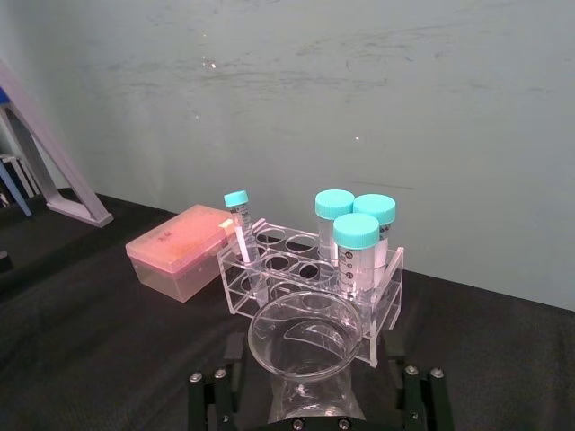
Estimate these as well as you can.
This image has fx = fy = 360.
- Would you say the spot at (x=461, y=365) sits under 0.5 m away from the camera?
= yep
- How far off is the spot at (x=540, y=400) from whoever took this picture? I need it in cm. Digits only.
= 26.2
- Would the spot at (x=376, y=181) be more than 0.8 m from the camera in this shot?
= nope
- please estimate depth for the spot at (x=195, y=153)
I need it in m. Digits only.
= 0.902
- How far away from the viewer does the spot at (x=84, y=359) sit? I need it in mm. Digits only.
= 332
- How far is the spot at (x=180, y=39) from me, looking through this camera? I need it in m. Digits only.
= 0.759
